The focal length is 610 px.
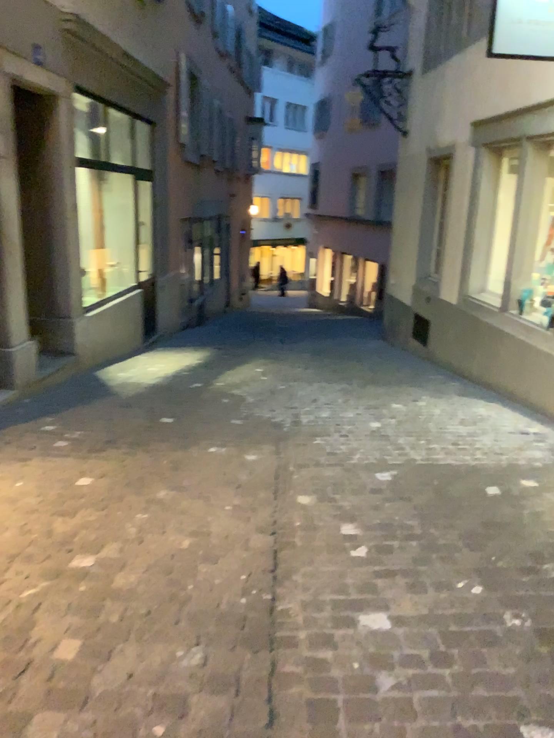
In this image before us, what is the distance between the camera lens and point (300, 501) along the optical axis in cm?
324

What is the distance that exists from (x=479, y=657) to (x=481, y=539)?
905 millimetres

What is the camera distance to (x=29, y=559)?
97.0 inches

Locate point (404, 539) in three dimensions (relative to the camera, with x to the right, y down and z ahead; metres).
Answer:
(0.60, 0.83, 2.84)

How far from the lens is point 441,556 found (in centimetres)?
267

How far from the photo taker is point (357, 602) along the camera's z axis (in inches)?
90.8

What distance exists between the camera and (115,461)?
3.66m

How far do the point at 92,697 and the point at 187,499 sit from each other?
1.46m

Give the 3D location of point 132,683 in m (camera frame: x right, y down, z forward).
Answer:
(-0.42, 0.96, 1.81)

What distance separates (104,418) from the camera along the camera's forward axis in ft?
15.1

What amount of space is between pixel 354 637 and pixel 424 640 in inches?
9.2

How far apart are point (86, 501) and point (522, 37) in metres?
4.16

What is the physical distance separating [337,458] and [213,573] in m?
1.67

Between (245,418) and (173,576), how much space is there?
2524 millimetres

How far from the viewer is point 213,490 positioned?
131 inches

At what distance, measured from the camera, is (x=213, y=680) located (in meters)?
1.85

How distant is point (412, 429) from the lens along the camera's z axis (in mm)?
4637

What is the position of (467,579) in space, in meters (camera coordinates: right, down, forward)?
(0.77, 0.88, 2.47)
